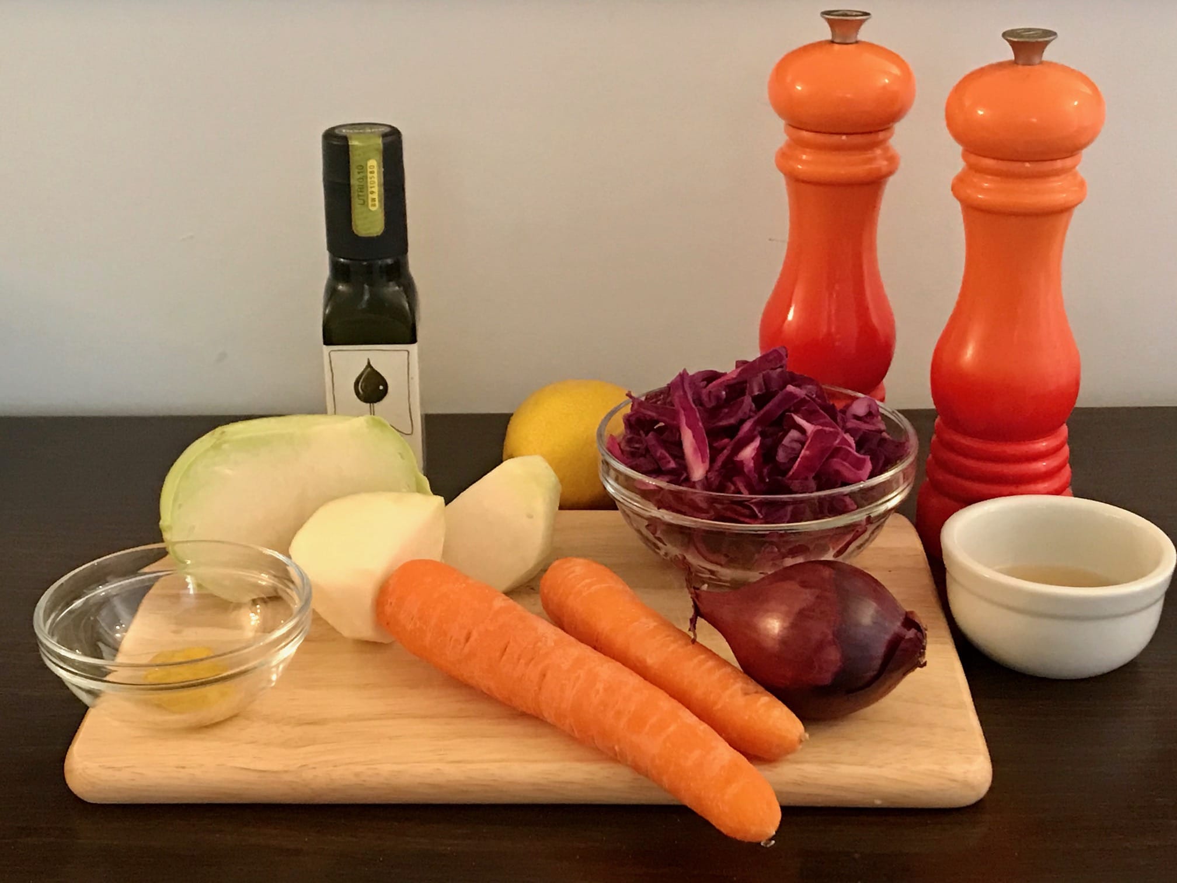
How far are the clear glass bowl seen at (757,542) and the second orange pepper mill seen at (1011,286) from each other?
Answer: 148 mm
need distance the orange carrot seen at (573,691) to the olive oil bottle seen at (370,280)
Answer: 227 mm
What's the range from the camera to the second orange pepper mill seen at (1011,286)?
Answer: 746 mm
